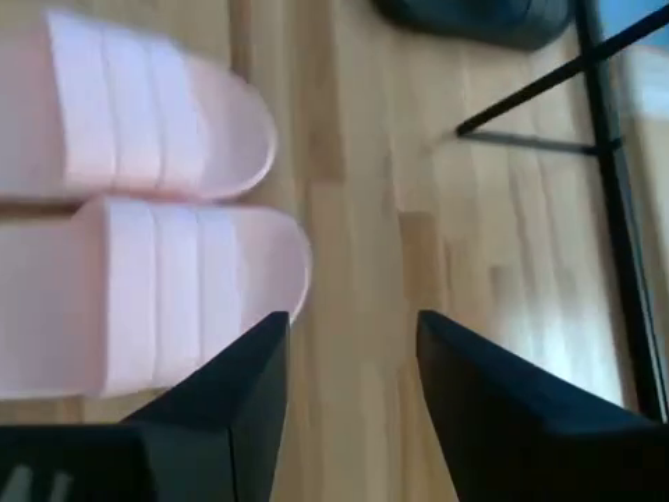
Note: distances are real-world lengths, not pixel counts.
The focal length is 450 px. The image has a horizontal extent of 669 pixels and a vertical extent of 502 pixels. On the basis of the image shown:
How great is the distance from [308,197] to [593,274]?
12.59 inches

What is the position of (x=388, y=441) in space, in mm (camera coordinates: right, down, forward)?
(38, 136, 324)

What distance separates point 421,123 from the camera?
0.39 meters

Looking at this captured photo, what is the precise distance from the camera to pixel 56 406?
233mm

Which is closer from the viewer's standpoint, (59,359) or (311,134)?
(59,359)

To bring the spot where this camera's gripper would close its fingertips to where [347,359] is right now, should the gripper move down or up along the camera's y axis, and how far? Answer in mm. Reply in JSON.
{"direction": "down", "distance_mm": 57}

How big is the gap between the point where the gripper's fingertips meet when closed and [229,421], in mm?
56

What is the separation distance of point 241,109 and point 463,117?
21.5cm

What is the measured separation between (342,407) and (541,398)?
26.1 centimetres

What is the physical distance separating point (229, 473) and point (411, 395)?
0.30m

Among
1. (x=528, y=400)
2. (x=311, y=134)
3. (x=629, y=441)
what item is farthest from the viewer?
(x=311, y=134)

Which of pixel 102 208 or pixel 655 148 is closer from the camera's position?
pixel 102 208

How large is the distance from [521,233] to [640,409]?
228 millimetres

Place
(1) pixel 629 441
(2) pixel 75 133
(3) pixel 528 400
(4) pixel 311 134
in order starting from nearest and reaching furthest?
(1) pixel 629 441
(3) pixel 528 400
(2) pixel 75 133
(4) pixel 311 134

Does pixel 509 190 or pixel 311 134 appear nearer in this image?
pixel 311 134

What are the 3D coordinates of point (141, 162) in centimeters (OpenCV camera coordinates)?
(-10.6, -4.9, 24.6)

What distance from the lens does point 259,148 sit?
300 millimetres

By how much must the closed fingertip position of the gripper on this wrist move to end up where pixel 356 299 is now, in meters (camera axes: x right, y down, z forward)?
(0.009, 0.016, 0.222)

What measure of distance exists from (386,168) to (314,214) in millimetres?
78

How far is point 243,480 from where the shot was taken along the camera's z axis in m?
0.06

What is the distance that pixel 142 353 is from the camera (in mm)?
233

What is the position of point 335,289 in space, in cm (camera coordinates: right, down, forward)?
(0.0, 2.7, 32.4)

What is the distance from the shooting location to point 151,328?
23.8 centimetres

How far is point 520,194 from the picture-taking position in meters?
0.43

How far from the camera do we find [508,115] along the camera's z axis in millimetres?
445

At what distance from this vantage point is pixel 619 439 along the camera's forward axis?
4.6 centimetres

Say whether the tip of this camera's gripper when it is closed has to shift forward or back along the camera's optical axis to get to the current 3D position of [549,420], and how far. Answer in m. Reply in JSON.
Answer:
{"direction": "back", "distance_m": 0.049}
